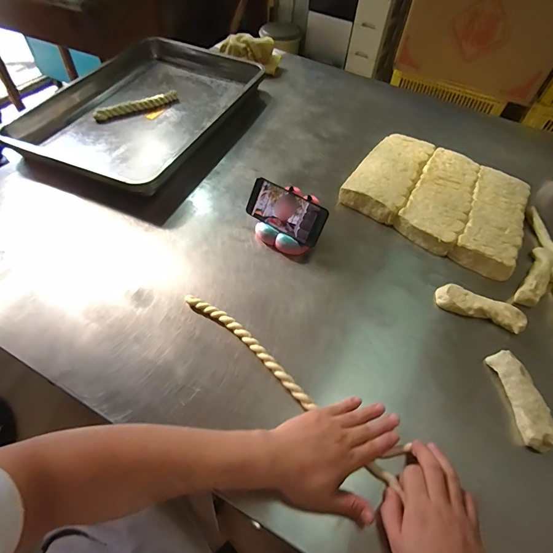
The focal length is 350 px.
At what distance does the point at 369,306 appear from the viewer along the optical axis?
0.62 meters

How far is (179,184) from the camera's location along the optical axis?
79.5cm

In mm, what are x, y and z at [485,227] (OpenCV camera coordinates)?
(413, -98, 688)

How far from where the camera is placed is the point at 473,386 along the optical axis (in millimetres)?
540

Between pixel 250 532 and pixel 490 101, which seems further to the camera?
pixel 490 101

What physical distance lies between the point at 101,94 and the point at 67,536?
102.4 centimetres

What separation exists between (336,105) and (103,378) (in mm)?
942

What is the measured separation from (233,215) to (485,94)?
6.000 ft

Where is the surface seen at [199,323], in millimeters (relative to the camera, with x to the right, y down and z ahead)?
(-125, 76, 566)

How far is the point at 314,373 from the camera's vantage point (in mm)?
533

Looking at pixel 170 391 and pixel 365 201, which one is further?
pixel 365 201

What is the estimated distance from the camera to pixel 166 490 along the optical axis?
1.215ft

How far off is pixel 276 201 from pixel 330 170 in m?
0.25

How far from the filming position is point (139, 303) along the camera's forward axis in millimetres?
589

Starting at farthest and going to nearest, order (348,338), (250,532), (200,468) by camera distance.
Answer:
(250,532) > (348,338) > (200,468)

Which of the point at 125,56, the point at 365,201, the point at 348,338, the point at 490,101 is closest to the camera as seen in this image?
the point at 348,338

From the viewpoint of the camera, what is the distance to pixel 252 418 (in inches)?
18.86

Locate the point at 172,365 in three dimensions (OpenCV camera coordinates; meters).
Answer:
(-0.155, 0.132, 0.518)

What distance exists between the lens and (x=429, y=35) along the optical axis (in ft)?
5.96

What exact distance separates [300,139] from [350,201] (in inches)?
11.06

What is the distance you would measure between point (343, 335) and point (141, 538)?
40.2cm

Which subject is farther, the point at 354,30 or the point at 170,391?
the point at 354,30

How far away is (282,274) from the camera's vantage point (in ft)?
2.11
